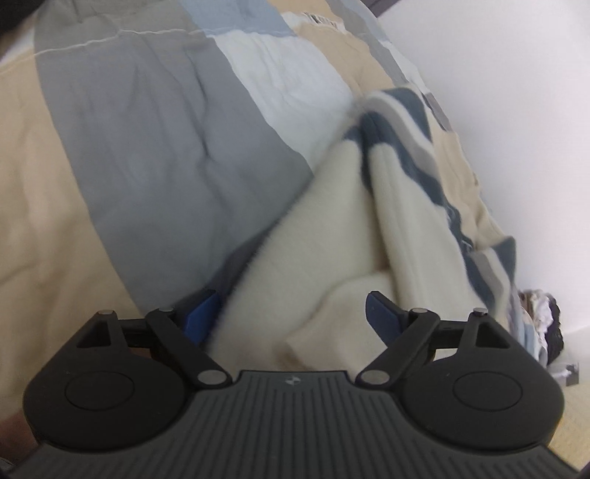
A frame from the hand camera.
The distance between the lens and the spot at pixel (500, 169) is thirty-nine inches.
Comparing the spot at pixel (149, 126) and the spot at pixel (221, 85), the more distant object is the spot at pixel (221, 85).
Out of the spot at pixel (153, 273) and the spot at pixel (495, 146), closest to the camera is the spot at pixel (153, 273).
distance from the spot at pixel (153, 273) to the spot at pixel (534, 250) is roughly sixty-one inches
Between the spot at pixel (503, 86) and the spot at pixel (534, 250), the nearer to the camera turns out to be the spot at pixel (503, 86).
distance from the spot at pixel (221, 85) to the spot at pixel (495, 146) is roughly forty-eight inches
